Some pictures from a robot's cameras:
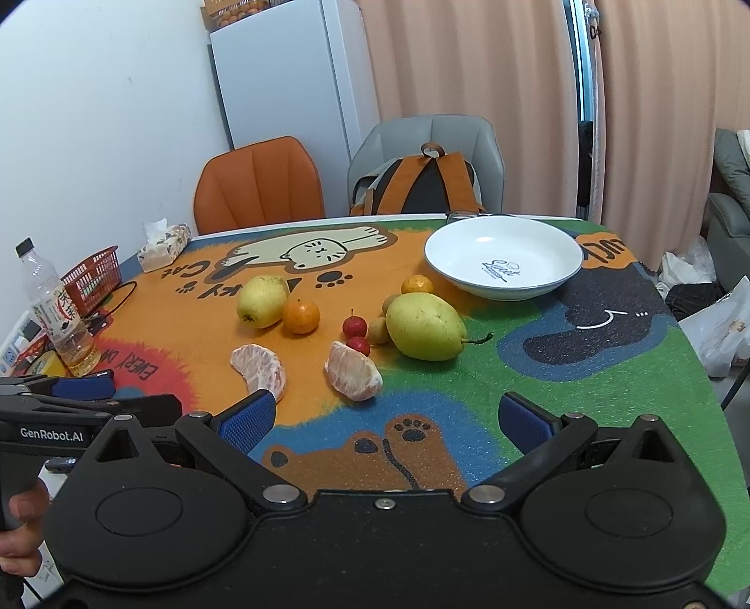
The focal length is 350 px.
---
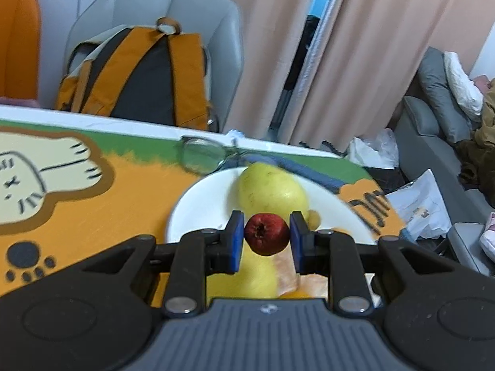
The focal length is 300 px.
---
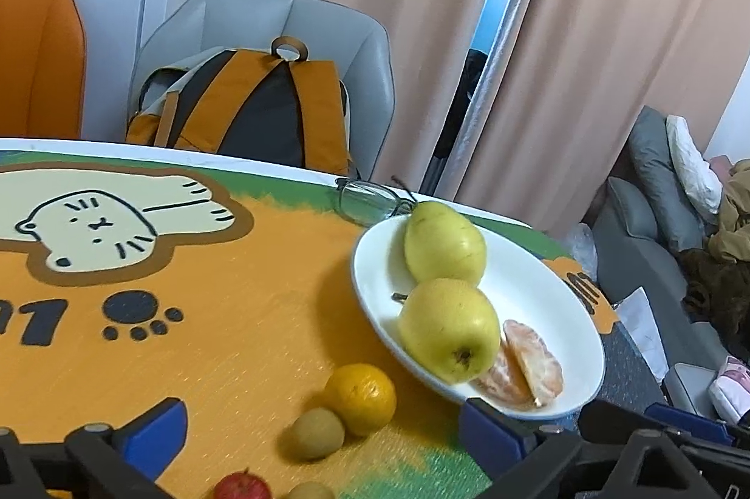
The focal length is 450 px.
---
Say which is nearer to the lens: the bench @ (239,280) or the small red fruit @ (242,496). the small red fruit
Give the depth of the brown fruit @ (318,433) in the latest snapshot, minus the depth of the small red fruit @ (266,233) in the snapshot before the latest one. 9.1 centimetres
